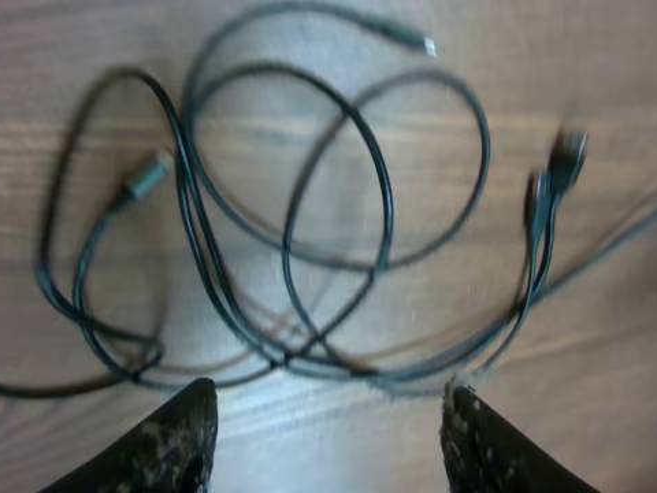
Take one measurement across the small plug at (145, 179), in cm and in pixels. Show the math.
True size ~ 3.2 cm
Edge pixels: (130, 194), (171, 154)
Apparent size = sqrt((171 - 130)**2 + (194 - 154)**2) = 57 px
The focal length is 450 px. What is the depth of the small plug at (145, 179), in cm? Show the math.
Distance = focal length * true size / apparent size = 450 * 3.2 / 57 = 25.3 cm
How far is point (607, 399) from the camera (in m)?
0.37
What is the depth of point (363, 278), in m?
0.29
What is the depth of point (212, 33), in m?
0.23
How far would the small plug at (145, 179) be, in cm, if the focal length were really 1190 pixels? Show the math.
Distance = focal length * true size / apparent size = 1190 * 3.2 / 57 = 66.8 cm
